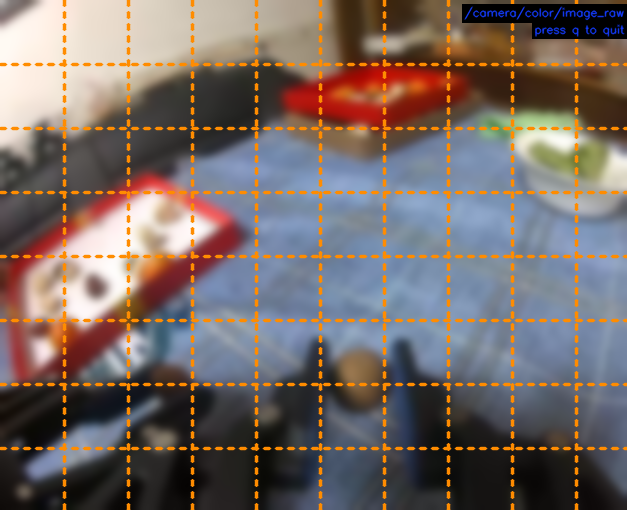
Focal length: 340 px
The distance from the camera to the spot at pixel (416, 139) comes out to 46 centimeters.
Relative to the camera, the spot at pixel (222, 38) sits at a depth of 126 centimeters.
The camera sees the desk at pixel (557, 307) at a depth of 19 centimeters.
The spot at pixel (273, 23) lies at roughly 132 centimeters from the camera.
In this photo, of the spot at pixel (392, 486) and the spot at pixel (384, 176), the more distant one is the spot at pixel (384, 176).
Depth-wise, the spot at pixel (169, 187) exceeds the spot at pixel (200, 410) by 27 centimeters.
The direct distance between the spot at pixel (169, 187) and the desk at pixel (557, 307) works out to 45 centimeters.
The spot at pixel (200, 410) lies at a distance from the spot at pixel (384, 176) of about 32 centimeters.
